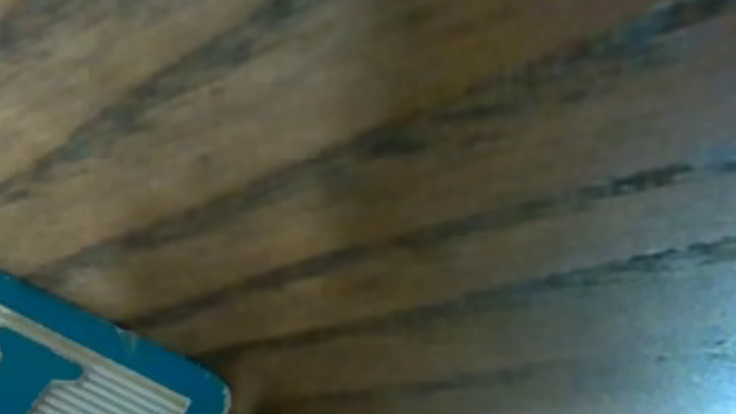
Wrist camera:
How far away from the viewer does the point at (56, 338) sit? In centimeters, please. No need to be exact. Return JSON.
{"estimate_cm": 7}

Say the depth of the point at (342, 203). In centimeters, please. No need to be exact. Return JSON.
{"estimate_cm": 6}

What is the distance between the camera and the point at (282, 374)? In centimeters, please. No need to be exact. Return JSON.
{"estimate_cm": 7}

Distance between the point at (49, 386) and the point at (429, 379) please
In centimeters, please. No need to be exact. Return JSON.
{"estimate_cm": 3}

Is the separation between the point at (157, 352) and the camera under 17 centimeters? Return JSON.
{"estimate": true}

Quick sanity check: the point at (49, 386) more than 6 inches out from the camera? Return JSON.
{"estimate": false}

